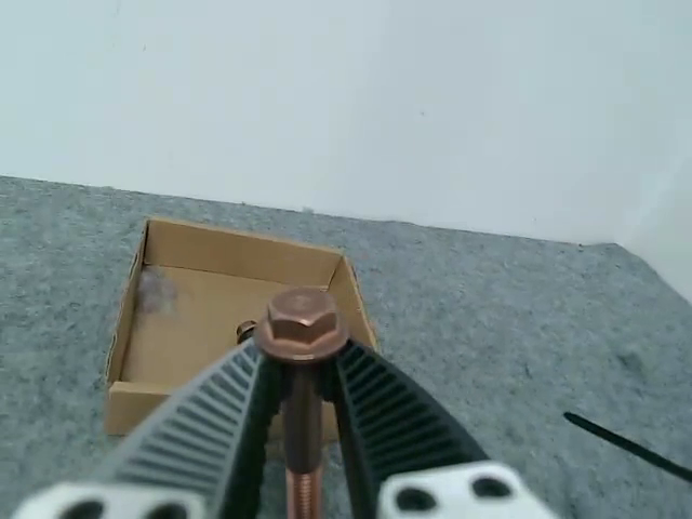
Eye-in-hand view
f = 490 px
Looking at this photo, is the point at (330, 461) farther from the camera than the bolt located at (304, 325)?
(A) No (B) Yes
(B) Yes
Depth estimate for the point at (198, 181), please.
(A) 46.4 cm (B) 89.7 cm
(A) 46.4 cm
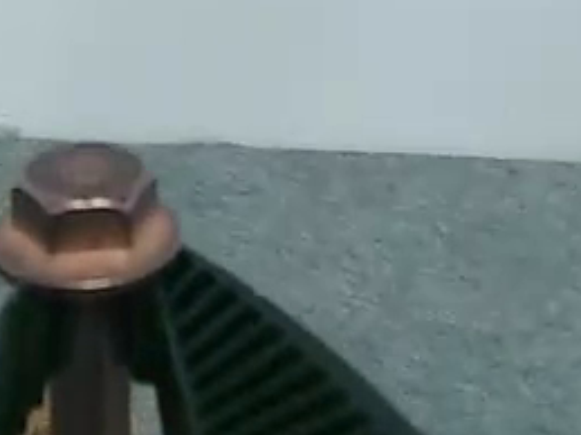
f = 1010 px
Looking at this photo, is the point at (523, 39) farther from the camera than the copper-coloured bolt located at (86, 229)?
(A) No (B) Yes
(B) Yes
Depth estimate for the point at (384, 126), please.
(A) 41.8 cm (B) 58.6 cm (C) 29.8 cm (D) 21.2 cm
(B) 58.6 cm
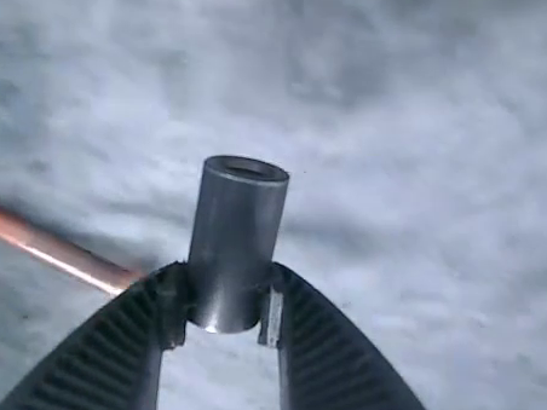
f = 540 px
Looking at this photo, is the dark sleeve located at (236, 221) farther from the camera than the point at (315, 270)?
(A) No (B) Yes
(A) No
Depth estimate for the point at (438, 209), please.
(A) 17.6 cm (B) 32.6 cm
(A) 17.6 cm
